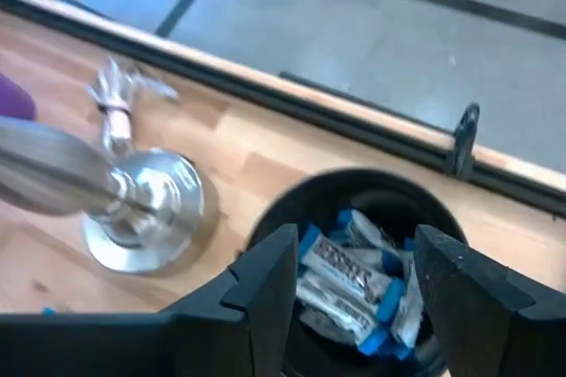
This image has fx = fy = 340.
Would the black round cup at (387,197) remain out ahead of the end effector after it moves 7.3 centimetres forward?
Yes.
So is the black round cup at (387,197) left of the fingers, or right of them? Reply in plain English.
For the black round cup at (387,197), it's right.
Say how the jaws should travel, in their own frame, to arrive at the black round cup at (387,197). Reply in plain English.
It's 3.2 centimetres to the right, 4.8 centimetres down and 15.5 centimetres forward in the gripper's frame.
